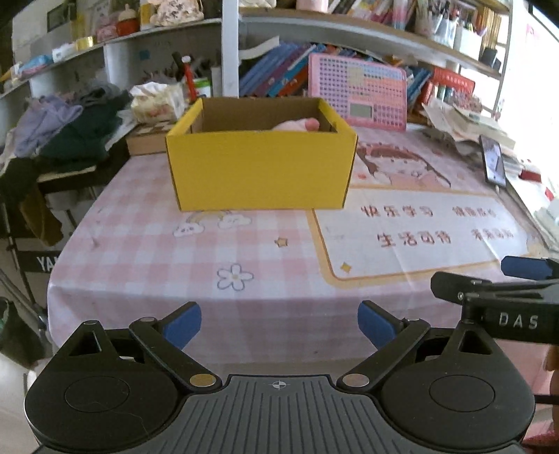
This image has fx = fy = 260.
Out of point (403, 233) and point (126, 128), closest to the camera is point (403, 233).
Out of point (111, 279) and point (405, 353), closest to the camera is point (405, 353).
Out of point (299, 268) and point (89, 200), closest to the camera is point (299, 268).
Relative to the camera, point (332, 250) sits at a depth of 31.9cm.
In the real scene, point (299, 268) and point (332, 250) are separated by 5.2cm, point to point.
